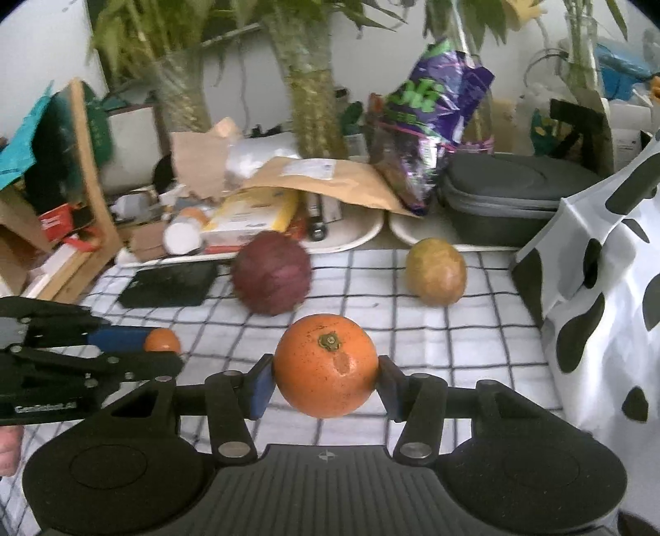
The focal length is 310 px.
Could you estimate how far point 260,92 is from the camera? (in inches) Around 33.0 inches.
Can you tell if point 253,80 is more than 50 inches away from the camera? No.
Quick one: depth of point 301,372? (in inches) Around 4.5 inches.
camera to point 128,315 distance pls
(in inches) Around 13.1 inches.
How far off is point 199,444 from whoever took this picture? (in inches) Around 7.9 inches.
